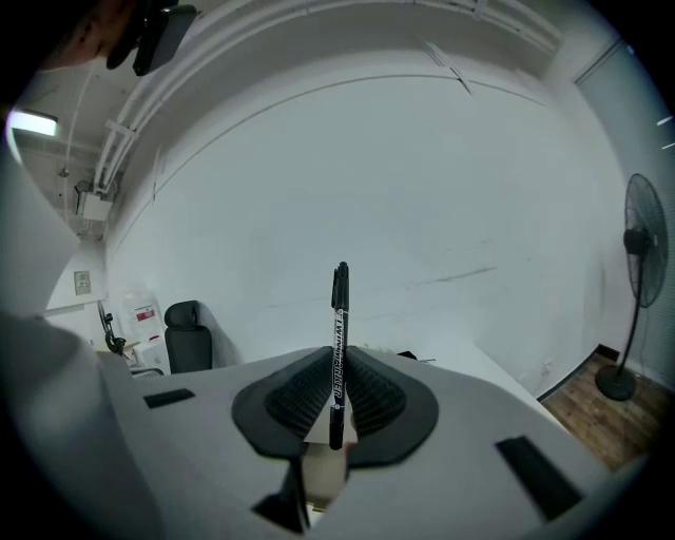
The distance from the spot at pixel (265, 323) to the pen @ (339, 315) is 28.5 inches.
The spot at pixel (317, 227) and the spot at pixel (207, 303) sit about 31.9 inches from each other.
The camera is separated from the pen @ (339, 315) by 4.9 inches.
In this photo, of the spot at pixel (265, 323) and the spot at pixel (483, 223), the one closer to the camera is the spot at pixel (483, 223).
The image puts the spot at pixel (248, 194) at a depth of 27.3 inches.
